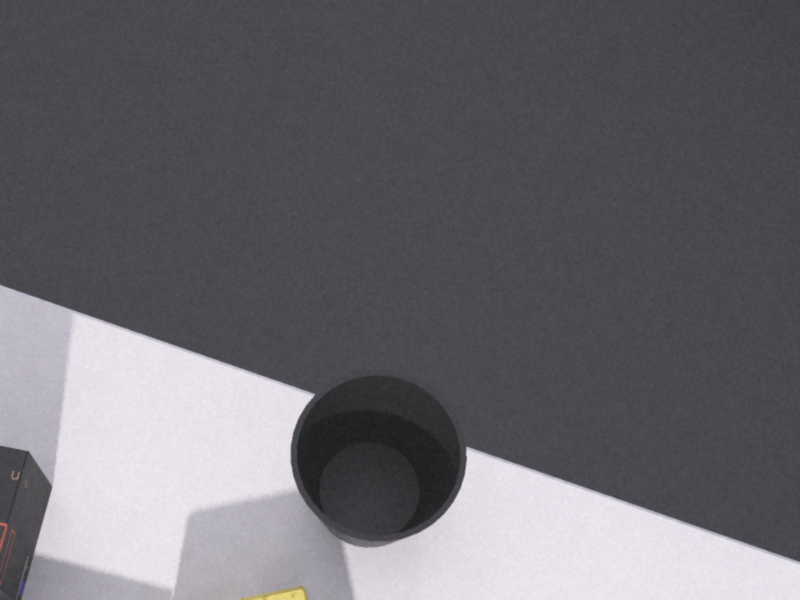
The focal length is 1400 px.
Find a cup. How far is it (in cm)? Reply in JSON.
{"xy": [378, 457], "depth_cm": 73.0}
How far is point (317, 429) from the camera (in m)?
0.682
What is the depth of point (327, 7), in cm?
163.5
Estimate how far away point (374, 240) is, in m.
1.535
